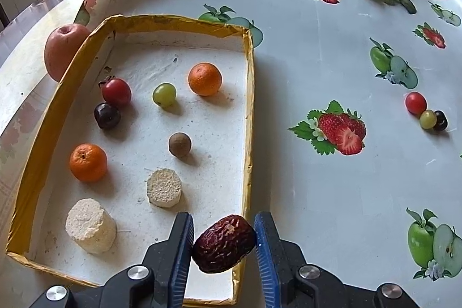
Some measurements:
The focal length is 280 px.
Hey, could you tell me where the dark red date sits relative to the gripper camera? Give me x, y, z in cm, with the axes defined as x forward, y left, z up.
(10.7, -0.1, -4.1)
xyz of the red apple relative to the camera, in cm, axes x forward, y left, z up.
(26.2, 18.1, 10.7)
